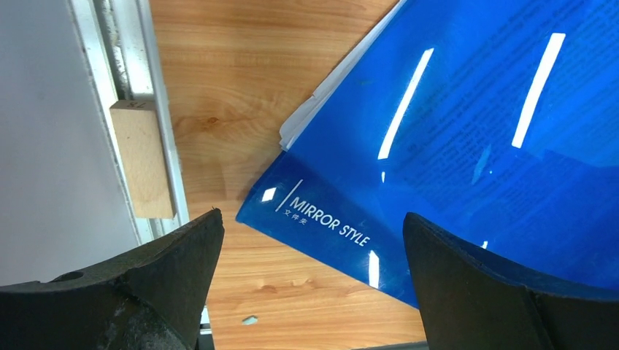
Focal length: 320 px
| the spot at <86, 189> depth (from camera) (centimetres) | 16.3 |
| nearer item, the spot at <175, 130> vs the spot at <220, 267> | spot at <175, 130> |
| lens-to-spot at <377, 172> distance (centimetres) | 16.6 |
| estimated depth of the spot at <151, 195> (centimetres) | 19.4 |
| distance camera to the spot at <458, 35> (centimetres) | 13.5 |
| sensor-to-spot at <79, 71> distance (centimetres) | 15.2 |
| est. distance the spot at <175, 130> to the spot at <377, 172> (centimetres) | 10.0 |
